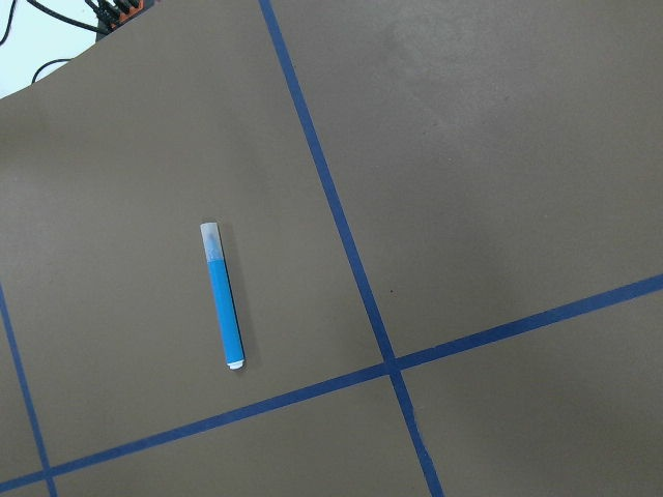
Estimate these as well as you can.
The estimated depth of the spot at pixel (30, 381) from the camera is 512 mm.
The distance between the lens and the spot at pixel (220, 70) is 449 mm.
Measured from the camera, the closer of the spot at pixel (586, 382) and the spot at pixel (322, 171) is the spot at pixel (586, 382).
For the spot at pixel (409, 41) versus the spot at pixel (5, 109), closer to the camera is the spot at pixel (409, 41).
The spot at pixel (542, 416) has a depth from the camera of 353 mm.
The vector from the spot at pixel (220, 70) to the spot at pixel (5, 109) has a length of 273 mm.
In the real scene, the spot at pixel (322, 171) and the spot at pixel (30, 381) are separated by 392 mm, point to point.
